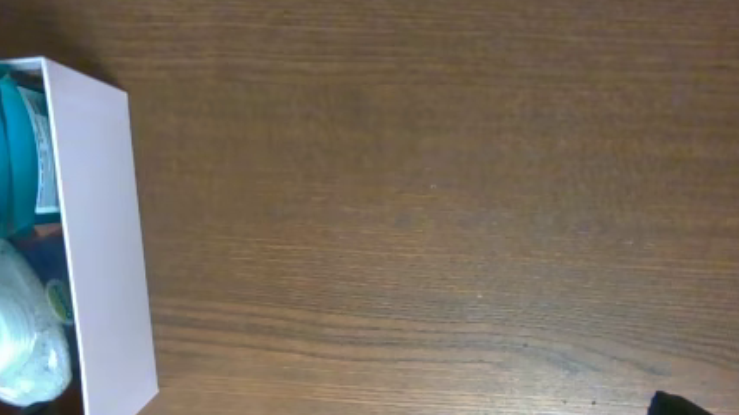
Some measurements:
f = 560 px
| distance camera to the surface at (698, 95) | 34.8 centimeters |
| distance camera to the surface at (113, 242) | 29.5 centimeters |
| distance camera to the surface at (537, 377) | 35.1 centimeters |
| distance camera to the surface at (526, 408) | 35.2 centimeters |
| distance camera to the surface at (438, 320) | 34.9 centimeters |
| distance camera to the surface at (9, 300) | 23.0 centimeters |
